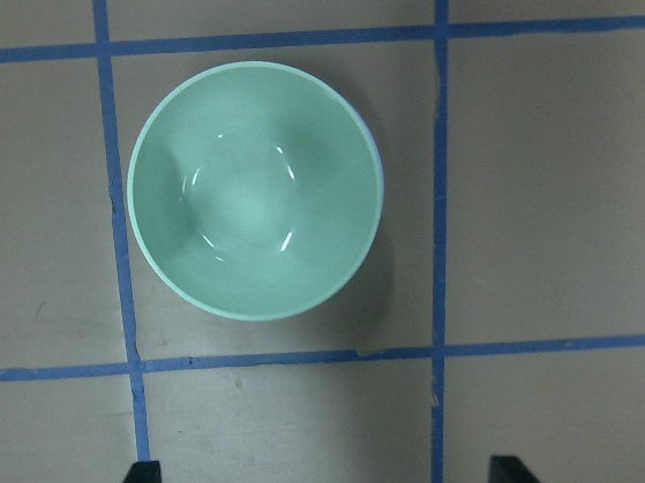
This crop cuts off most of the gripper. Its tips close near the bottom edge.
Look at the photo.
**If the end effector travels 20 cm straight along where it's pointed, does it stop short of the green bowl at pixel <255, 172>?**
Yes

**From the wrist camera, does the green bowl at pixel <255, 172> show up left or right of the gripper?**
Left

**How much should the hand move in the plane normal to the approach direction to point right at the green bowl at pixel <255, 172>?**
3.2 cm left / 10.8 cm up

